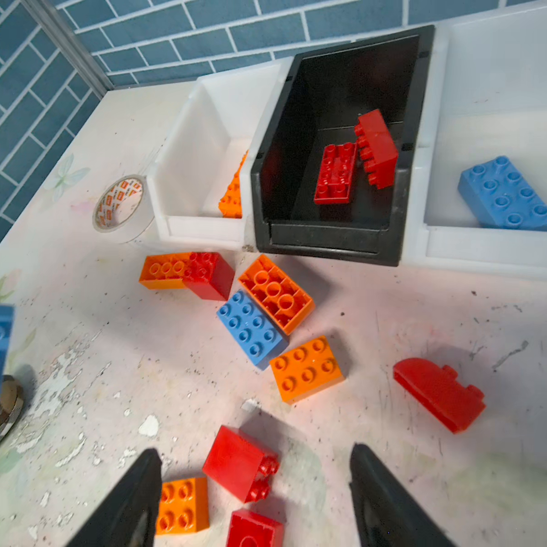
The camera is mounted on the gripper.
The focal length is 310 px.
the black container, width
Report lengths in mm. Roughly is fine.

About 121 mm across.

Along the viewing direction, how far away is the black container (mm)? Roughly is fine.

Approximately 299 mm.

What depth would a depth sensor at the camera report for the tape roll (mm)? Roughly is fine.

It's roughly 435 mm from the lens.

